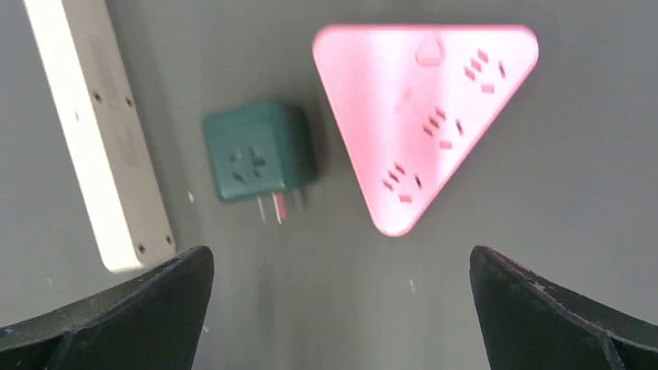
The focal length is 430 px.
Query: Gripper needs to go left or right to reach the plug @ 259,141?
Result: left
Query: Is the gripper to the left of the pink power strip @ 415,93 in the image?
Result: yes
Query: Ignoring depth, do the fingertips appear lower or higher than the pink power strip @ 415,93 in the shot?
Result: lower
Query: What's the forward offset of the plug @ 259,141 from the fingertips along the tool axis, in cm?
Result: 11.7
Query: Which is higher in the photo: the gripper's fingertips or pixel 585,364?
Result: the gripper's fingertips
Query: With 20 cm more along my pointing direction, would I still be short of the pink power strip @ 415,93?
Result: no
